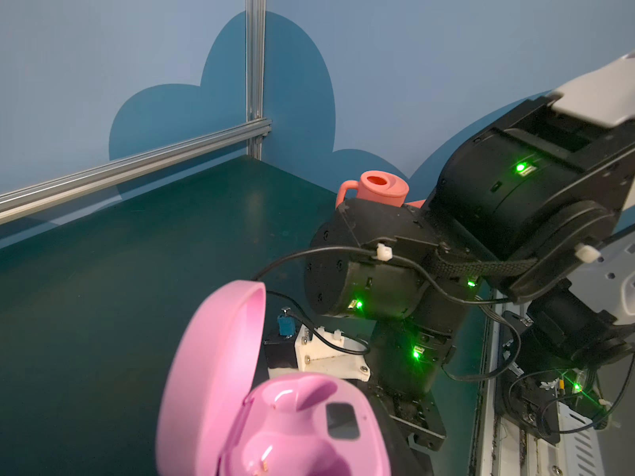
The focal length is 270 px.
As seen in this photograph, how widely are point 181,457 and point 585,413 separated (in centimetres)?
51.6

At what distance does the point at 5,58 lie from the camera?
0.35 meters

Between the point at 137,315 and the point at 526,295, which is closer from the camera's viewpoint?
the point at 526,295

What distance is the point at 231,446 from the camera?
6.6 cm

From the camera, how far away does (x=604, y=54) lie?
442 mm

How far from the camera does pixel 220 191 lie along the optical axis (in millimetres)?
615

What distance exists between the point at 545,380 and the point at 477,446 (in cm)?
14.1

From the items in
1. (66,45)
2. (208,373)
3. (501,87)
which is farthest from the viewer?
(501,87)

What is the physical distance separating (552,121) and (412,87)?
1.488 ft

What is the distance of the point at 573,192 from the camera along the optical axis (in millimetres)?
139

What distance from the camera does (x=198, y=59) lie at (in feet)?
1.89

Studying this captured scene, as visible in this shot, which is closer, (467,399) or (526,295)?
(526,295)

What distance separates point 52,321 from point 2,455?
14.2 centimetres

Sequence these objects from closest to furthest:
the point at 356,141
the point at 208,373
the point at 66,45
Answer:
the point at 208,373
the point at 66,45
the point at 356,141

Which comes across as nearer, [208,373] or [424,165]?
[208,373]

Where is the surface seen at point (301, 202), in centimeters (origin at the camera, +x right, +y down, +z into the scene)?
(-4.1, -7.4, 64.2)

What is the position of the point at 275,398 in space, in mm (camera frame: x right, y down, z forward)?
(-13, 47, 79)

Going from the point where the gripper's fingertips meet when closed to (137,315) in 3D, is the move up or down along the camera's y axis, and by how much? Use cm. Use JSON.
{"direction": "down", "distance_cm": 4.3}

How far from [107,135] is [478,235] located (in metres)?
0.60

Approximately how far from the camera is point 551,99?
172 millimetres

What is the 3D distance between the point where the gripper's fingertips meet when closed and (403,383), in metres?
0.13

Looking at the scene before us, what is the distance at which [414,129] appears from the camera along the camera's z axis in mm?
592

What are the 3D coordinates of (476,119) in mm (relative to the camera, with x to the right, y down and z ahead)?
(295, -204, 538)

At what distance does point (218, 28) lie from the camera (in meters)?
0.59

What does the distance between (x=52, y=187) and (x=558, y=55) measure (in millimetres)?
816

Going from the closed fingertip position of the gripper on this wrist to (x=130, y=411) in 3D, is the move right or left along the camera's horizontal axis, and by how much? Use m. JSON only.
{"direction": "left", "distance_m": 0.194}

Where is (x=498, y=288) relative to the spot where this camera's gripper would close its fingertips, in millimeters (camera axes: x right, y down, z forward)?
(113, -29, 73)
